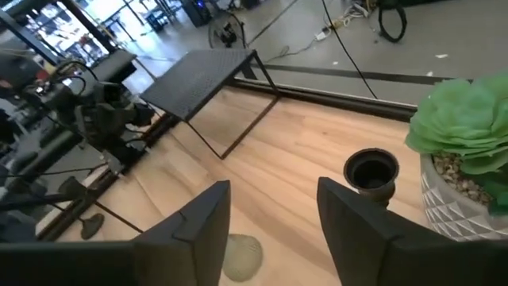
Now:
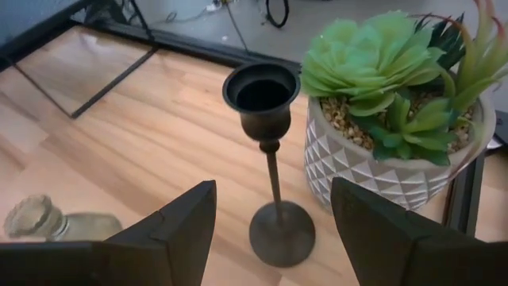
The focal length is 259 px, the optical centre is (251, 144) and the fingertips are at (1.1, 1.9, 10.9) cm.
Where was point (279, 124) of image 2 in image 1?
[387, 194]
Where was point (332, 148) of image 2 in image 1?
[445, 199]
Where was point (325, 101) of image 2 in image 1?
[436, 154]
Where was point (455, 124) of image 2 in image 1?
out of view
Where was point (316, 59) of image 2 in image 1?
[423, 122]
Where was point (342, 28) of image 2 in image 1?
[450, 90]
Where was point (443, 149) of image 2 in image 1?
out of view
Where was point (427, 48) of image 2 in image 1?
out of view
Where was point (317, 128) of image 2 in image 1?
[429, 179]
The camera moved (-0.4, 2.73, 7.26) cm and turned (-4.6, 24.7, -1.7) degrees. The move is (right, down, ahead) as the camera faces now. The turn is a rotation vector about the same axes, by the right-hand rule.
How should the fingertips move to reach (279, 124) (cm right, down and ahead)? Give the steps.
Match in image 1: (387, 194)
Lens distortion: small
Corrected for the turn = (387, 194) rotated by (4.6, -24.7, 1.7) degrees = (263, 170)
Parallax in y = 170 - 124 = 46 px
Pixels from centre = 170 - 144 = 26 px
Depth = (focal length * move down - pixels from centre * move ahead) / parallax = (259 * 2.73 - 26 * 7.26) / 46 = (707.07 - 188.76) / 46 = 518.31 / 46 = 11.3 cm
Right of the camera = (x - centre x) * depth / focal length = (279 - 251) * 11.3 / 259 = 1.2 cm
Down from the camera = (y - centre y) * depth / focal length = (124 - 144) * 11.3 / 259 = -0.9 cm
Offset = (right, down, depth) - fingertips = (1.2, -0.9, 11.3) - (1.1, 1.9, 10.9) = (0.1, -2.8, 0.4) cm
Between the fingers? no
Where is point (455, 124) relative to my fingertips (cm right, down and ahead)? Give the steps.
Match in image 1: out of view, so can't triangulate
Estimated depth ~ 17.3 cm
Right of the camera ~ 13.8 cm
Down from the camera ~ -1.3 cm
Offset = (right, down, depth) - fingertips = (13.8, -1.3, 17.3) - (1.1, 1.9, 10.9) = (12.7, -3.2, 6.4) cm
Between the fingers? no
